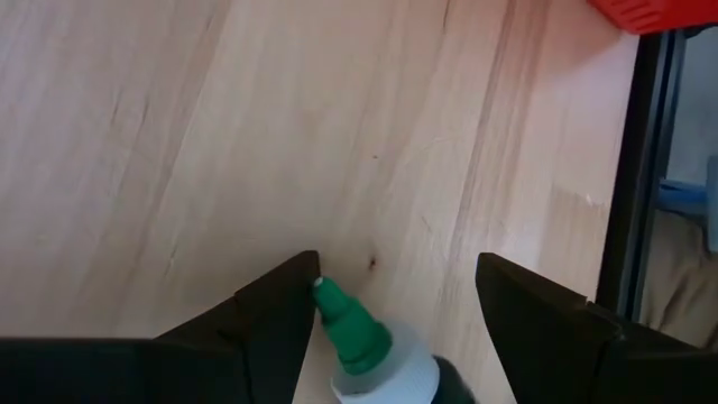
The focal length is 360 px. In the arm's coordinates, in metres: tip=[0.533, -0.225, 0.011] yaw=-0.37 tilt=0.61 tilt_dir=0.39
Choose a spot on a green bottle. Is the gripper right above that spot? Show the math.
Green bottle: pixel (376, 359)
Where the gripper would land: (371, 264)
Gap right in the picture ≈ -0.009 m
Gap up in the picture ≈ -0.025 m
Picture right, in the arm's axes = (cos(yaw), sin(yaw)) = (cos(-0.37), sin(-0.37)) = (0.932, -0.362)
Picture up, in the arm's axes = (-sin(yaw), cos(yaw)) = (0.362, 0.932)
Move = gap right · picture right + gap up · picture up = -0.009 · (0.932, -0.362) + (-0.025) · (0.362, 0.932) = (-0.017, -0.020) m
Goal = tip + move = (0.533, -0.225) + (-0.017, -0.020) = (0.516, -0.245) m
Length of the move = √((-0.017)² + (-0.020)²) = 0.026 m
Lined up (within 0.02 m)? 0.026 ≥ 0.02, so no
